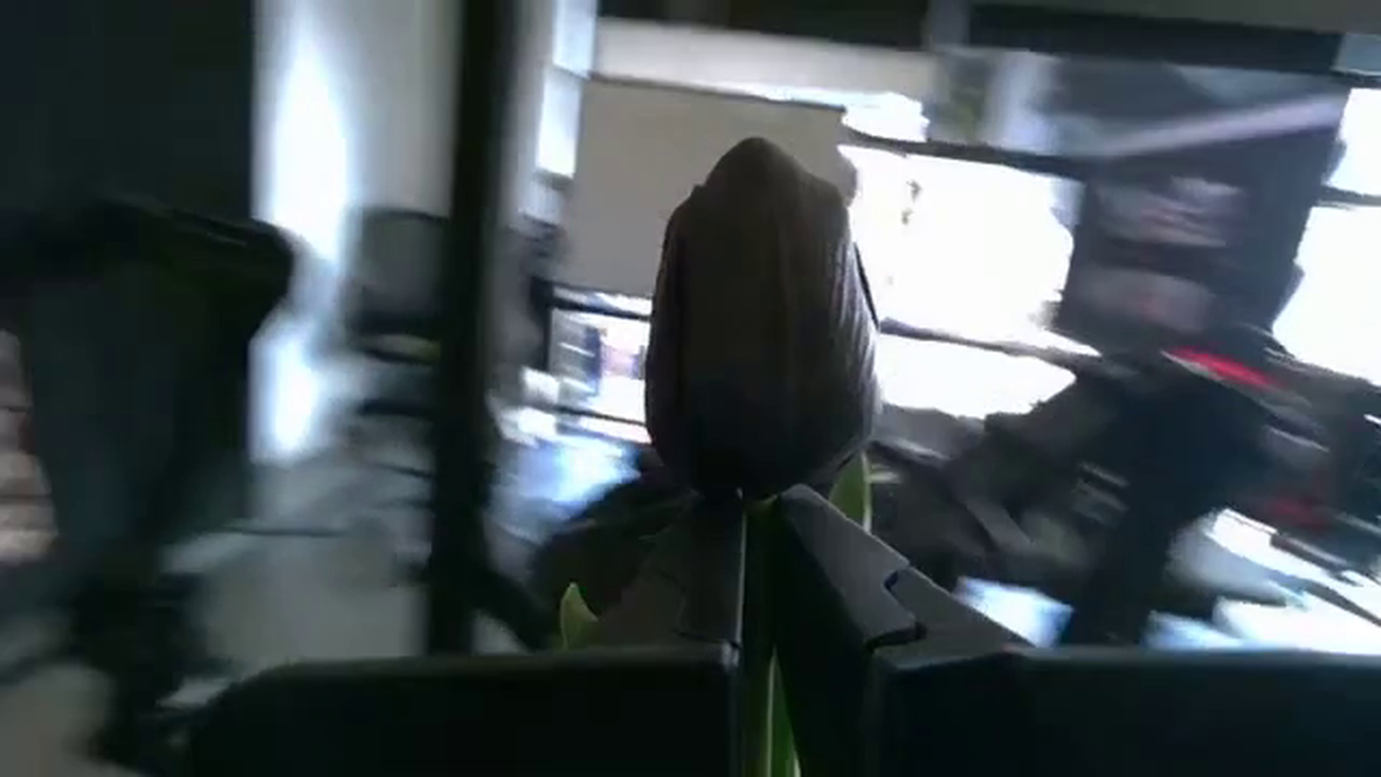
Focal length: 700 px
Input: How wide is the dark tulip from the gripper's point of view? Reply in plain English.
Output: Width-wise, the dark tulip comes in at 3.1 cm.
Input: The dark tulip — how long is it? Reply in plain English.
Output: Physically, the dark tulip is about 4.9 cm in length.
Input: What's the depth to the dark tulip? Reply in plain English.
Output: The dark tulip appears at a camera distance of 9.2 cm.
